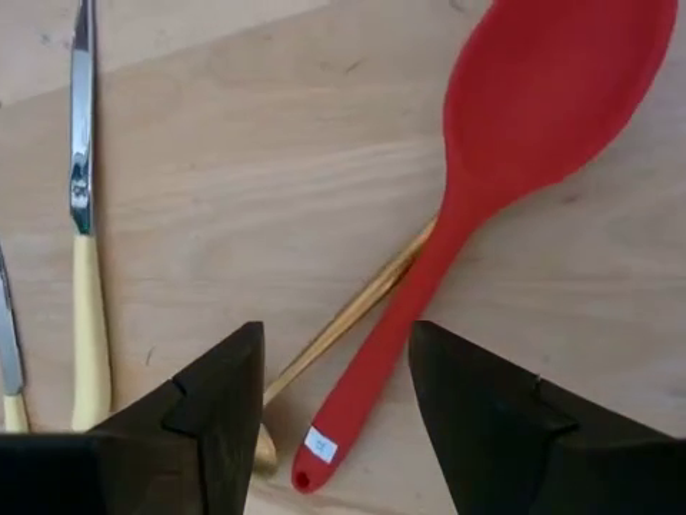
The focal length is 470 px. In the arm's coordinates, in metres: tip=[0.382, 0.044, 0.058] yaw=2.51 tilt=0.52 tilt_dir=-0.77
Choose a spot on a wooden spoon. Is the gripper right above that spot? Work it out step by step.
Wooden spoon: at (350, 318)
Where the gripper would land: (404, 276)
Gap right in the image ~ -0.019 m
Gap up in the image ~ -0.021 m
Image right, in the arm's axes = (cos(yaw), sin(yaw)) = (cos(2.51), sin(2.51)) = (-0.807, 0.590)
Image up, in the arm's axes = (-sin(yaw), cos(yaw)) = (-0.590, -0.807)
Move = gap right * image right + gap up * image up = -0.019 * (-0.807, 0.590) + (-0.021) * (-0.590, -0.807) = (0.028, 0.006) m
Target = tip + move = (0.382, 0.044) + (0.028, 0.006) = (0.410, 0.050) m
Distance to move = sqrt(0.028**2 + 0.006**2) = 0.029 m
Lined up (within 0.02 m)? 0.029 >= 0.02, so no
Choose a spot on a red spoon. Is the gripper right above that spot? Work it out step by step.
Red spoon: at (503, 173)
Where the gripper would land: (404, 276)
Gap right in the image ~ 0.027 m
Gap up in the image ~ 0.034 m
Image right, in the arm's axes = (cos(yaw), sin(yaw)) = (cos(2.51), sin(2.51)) = (-0.807, 0.590)
Image up, in the arm's axes = (-sin(yaw), cos(yaw)) = (-0.590, -0.807)
Move = gap right * image right + gap up * image up = 0.027 * (-0.807, 0.590) + 0.034 * (-0.590, -0.807) = (-0.042, -0.012) m
Target = tip + move = (0.382, 0.044) + (-0.042, -0.012) = (0.340, 0.032) m
Distance to move = sqrt((-0.042)**2 + (-0.012)**2) = 0.044 m
Lined up (within 0.02 m)? 0.044 >= 0.02, so no
